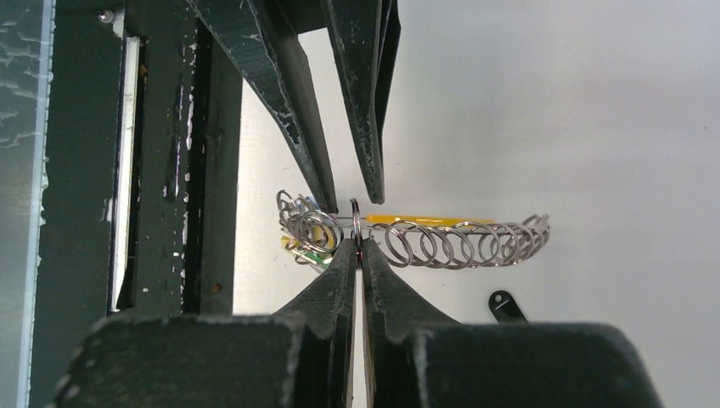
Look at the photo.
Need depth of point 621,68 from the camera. 319mm
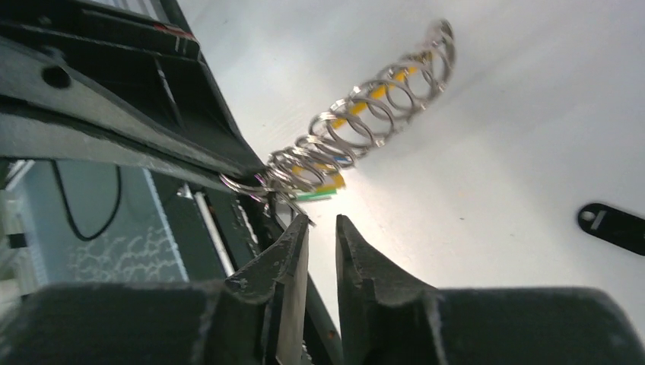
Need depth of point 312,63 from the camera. 329mm
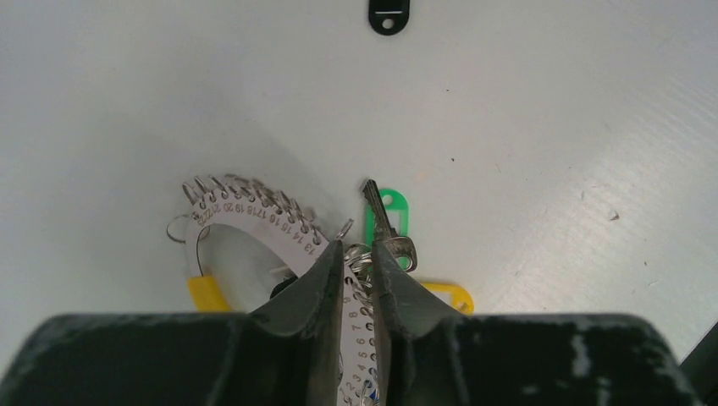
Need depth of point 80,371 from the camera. 31mm
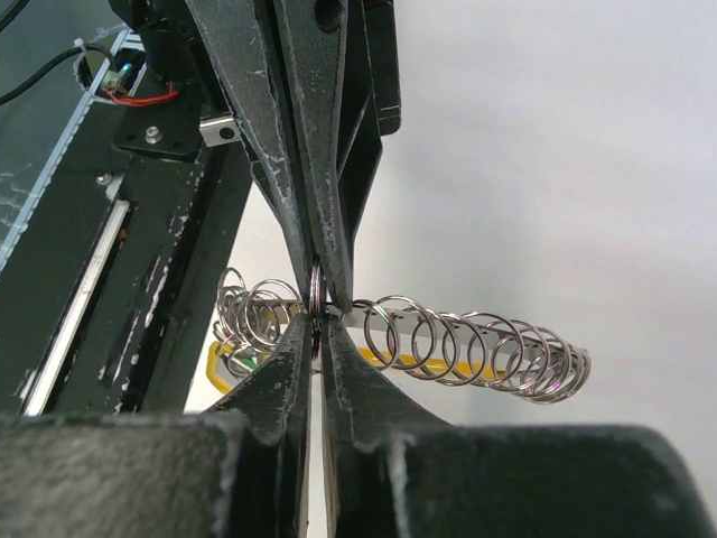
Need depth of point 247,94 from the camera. 129mm
